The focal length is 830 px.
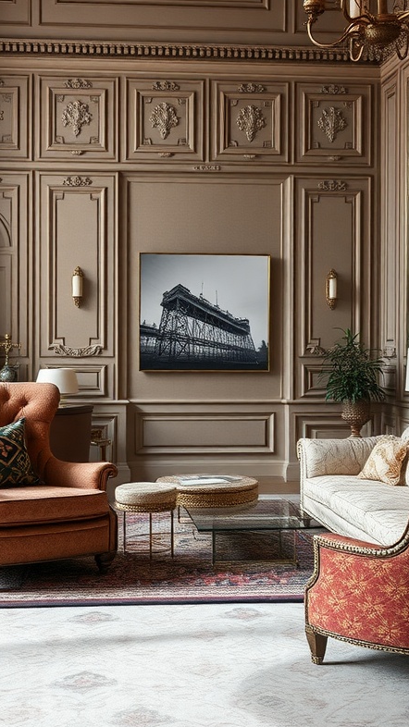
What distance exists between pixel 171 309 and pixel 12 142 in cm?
181

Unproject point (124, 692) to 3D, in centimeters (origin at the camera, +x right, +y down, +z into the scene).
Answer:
(-26, 105, 267)

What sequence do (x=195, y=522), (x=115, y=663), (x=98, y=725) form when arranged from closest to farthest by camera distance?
1. (x=98, y=725)
2. (x=115, y=663)
3. (x=195, y=522)

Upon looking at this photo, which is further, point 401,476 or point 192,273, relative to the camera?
point 192,273

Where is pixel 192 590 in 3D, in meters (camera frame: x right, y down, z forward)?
(-0.05, 1.05, 3.84)

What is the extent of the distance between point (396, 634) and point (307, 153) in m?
4.84

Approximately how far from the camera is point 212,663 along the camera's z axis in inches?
116

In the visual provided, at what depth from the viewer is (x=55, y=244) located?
21.9ft

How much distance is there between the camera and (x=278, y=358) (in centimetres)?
682

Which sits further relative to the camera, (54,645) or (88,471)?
(88,471)

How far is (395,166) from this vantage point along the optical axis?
254 inches

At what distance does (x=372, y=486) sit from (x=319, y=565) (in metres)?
1.61

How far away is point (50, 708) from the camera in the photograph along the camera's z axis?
2530mm

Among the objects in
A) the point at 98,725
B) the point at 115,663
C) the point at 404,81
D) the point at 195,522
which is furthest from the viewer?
the point at 404,81

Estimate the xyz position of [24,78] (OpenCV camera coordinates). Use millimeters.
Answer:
(-1419, -2251, 6626)

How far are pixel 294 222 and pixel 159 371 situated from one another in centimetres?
164

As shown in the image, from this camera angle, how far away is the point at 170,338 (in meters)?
6.73

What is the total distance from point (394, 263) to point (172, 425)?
219 centimetres

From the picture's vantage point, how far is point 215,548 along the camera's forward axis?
4.24 meters

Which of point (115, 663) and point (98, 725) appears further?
point (115, 663)

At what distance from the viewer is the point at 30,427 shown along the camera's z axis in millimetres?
4628

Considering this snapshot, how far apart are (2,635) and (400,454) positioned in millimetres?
2330

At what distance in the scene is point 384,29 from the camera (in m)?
3.53
